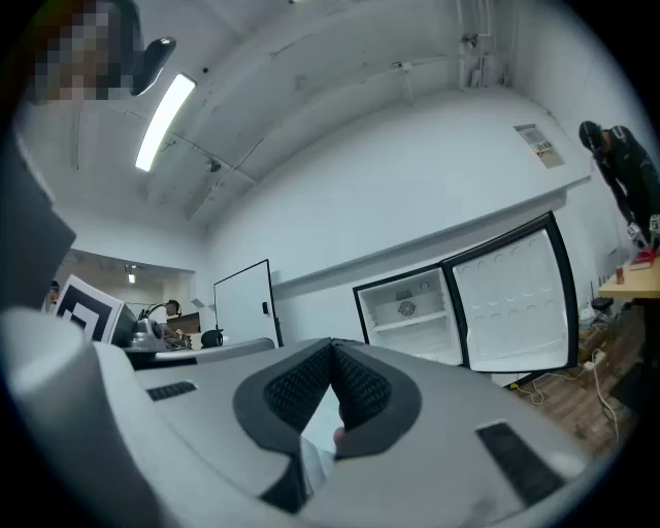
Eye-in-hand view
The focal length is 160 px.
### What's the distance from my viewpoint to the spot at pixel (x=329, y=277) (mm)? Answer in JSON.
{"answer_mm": 1437}

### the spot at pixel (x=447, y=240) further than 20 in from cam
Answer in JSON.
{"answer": true}

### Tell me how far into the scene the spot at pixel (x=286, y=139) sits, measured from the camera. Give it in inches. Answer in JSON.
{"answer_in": 61.9}

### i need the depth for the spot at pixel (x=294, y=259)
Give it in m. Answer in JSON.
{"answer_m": 1.470}

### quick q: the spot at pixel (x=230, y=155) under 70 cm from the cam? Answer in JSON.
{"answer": false}

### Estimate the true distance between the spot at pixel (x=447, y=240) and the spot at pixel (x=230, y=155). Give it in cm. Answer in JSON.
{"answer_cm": 261.4}

